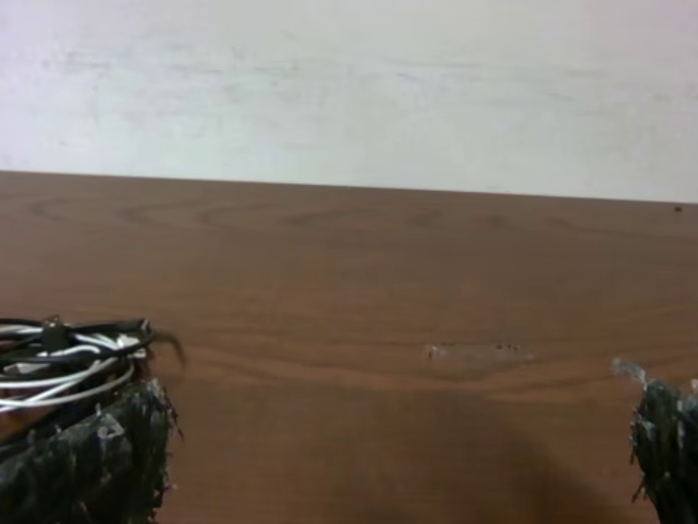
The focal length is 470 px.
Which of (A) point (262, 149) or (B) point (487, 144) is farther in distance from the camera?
(A) point (262, 149)

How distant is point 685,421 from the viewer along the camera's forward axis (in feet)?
0.250

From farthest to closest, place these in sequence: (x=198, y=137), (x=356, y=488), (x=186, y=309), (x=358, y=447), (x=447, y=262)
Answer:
(x=198, y=137)
(x=447, y=262)
(x=186, y=309)
(x=358, y=447)
(x=356, y=488)

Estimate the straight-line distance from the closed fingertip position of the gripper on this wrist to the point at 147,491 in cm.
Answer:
4.7

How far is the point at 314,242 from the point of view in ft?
1.628

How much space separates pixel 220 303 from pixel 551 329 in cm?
27.6

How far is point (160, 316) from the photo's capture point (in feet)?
1.302

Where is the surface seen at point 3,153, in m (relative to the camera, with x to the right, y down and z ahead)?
(-0.464, -0.147, 0.674)

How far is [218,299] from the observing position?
415 mm

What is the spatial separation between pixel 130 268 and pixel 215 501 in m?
0.269

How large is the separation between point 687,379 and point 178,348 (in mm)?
373

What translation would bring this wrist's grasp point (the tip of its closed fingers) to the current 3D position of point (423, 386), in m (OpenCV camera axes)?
(0.044, 0.051, 0.229)

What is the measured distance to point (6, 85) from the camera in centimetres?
62.1

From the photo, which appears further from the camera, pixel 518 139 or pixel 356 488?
pixel 518 139

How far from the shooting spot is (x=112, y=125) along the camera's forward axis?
2.062ft

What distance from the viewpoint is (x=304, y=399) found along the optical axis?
1.041 feet

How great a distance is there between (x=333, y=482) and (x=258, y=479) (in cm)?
4.2

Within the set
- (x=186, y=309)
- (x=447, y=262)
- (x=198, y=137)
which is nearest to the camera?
(x=186, y=309)

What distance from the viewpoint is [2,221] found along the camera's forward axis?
1.788ft

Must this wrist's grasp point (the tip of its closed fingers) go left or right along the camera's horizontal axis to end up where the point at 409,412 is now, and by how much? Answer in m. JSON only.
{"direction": "right", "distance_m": 0.032}

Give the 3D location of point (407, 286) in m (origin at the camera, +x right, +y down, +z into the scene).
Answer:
(0.054, 0.022, 0.425)

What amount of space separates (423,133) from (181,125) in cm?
30.6

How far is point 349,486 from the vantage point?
0.263 meters

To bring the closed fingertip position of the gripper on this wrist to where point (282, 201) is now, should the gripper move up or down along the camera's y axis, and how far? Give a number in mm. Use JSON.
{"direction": "up", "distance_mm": 108}

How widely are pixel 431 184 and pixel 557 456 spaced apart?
1.298 ft

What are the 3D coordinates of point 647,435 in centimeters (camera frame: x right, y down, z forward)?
(5.8, 3.4, 8.7)

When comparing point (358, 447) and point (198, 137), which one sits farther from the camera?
point (198, 137)
